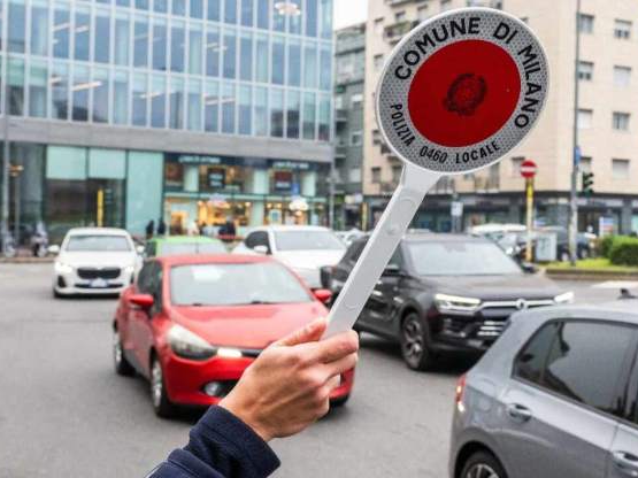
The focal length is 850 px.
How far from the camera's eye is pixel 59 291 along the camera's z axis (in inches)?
773

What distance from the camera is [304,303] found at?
8428 mm

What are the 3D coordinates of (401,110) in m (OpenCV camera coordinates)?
(0.14, -0.22, 1.46)

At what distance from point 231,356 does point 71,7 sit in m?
40.3

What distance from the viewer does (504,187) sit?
57.2 metres

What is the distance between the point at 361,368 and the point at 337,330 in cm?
893

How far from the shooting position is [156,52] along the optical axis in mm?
45497

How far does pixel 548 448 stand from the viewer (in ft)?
12.1

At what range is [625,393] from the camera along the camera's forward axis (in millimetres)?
3541

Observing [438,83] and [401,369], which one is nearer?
[438,83]

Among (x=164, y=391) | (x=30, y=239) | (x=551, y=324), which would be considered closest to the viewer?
(x=551, y=324)

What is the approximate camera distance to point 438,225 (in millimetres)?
64928

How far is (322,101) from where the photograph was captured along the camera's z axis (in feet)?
169

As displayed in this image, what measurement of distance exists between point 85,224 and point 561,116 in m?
29.3

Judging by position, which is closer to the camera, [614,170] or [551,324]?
[551,324]

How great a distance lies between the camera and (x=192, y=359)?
7262mm

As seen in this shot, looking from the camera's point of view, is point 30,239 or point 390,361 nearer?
point 390,361

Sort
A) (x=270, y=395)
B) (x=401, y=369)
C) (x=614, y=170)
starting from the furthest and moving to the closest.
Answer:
1. (x=614, y=170)
2. (x=401, y=369)
3. (x=270, y=395)

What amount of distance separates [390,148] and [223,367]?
5892 millimetres

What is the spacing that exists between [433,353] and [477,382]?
17.9ft

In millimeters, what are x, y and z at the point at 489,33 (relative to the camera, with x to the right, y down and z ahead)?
(293, -354, 1465)

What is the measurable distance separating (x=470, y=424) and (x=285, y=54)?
152 ft

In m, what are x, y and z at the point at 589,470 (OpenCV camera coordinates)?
(1.09, 0.93, 3.40)
